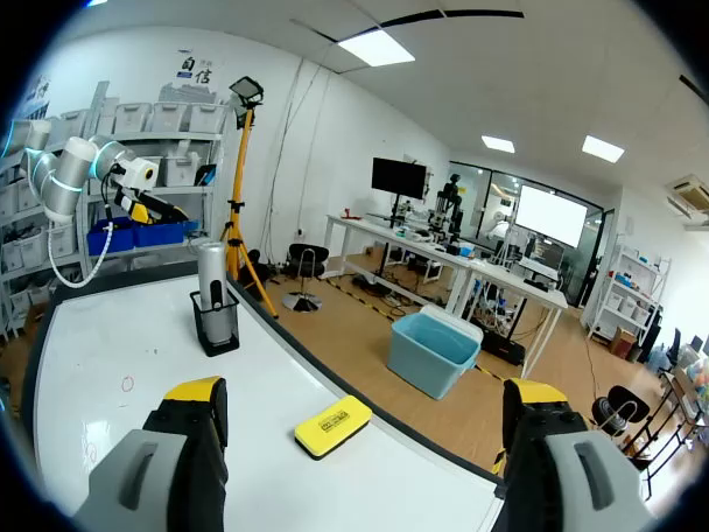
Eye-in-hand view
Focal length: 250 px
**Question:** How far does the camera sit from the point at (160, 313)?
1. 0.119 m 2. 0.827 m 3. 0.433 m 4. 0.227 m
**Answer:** 3

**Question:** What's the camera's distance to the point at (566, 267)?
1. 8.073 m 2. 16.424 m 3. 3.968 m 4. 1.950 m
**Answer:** 3

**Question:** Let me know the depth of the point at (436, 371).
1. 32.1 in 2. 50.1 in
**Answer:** 2

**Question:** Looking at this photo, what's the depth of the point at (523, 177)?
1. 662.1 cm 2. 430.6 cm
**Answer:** 2

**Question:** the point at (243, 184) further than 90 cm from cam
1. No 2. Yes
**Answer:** 2

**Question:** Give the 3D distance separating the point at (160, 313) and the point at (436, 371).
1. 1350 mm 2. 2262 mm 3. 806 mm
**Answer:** 1

